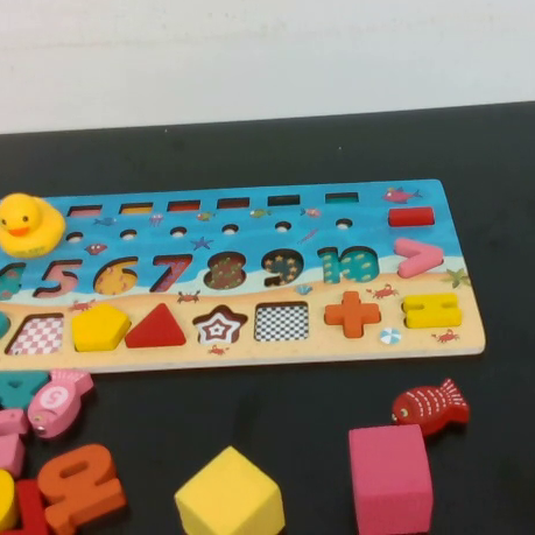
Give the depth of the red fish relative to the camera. 389 mm
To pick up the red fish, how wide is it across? 26 mm
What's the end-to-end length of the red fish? 41 mm
